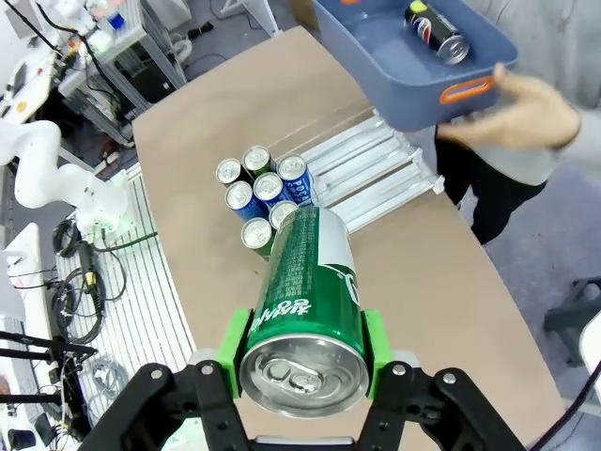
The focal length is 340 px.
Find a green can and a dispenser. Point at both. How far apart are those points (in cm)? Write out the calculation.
Green can: pixel (306, 291), depth: about 12.5 cm
Dispenser: pixel (375, 168), depth: about 67.6 cm
Gap in the image plane: about 22.0 cm
Depth gap = 67.6 - 12.5 = 55.1 cm
Straight-line distance = sqrt(gap in the image plane^2 + depth gap^2) = sqrt(22.0^2 + 55.1^2) = 59.3 cm
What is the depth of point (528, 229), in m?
1.38
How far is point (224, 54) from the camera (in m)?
2.20
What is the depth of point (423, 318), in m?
0.57
